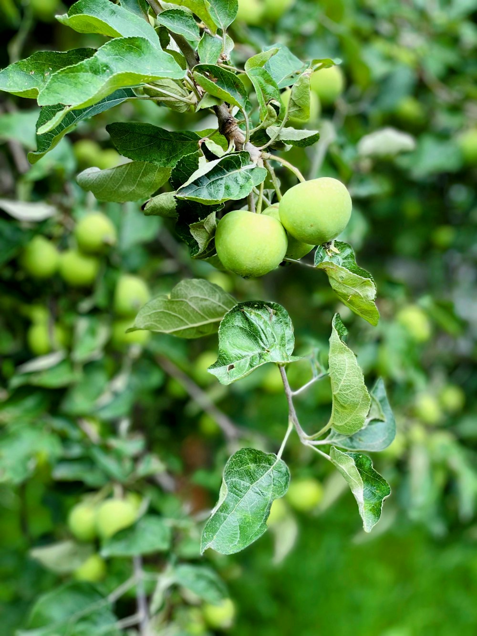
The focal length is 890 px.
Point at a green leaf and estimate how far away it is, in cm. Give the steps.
Pixel: (109, 73)
Opposite edges: (38, 96), (171, 55)
Size in the image = sqrt((171 - 38)**2 + (96 - 55)**2) = 139 px
True size ~ 9.3 cm
Distance from the camera = focal length * true size / size in the image = 890 * 9.3 / 139 = 59.5 cm
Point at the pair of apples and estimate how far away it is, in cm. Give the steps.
Pixel: (284, 227)
Opposite edges: (219, 258), (348, 196)
Size in the image = sqrt((348 - 219)**2 + (258 - 196)**2) = 143 px
True size ~ 10.7 cm
Distance from the camera = focal length * true size / size in the image = 890 * 10.7 / 143 = 66.6 cm
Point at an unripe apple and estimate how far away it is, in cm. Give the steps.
Pixel: (316, 210)
Opposite edges: (283, 224), (350, 196)
Size in the image = sqrt((350 - 283)**2 + (224 - 196)**2) = 73 px
True size ~ 5.3 cm
Distance from the camera = focal length * true size / size in the image = 890 * 5.3 / 73 = 64.6 cm
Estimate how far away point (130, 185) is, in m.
0.734
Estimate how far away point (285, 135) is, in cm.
70.3
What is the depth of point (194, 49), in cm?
68.8
